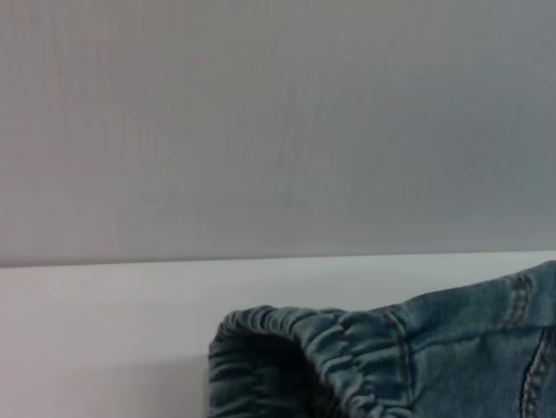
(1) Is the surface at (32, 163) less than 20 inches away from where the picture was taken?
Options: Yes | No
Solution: Yes
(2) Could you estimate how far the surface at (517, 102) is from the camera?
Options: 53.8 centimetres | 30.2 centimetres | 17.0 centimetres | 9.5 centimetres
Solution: 30.2 centimetres
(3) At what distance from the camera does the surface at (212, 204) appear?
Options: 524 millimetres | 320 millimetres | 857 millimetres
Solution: 320 millimetres
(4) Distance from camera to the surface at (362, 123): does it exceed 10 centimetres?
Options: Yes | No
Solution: Yes
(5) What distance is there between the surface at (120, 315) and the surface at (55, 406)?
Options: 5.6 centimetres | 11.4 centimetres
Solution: 5.6 centimetres
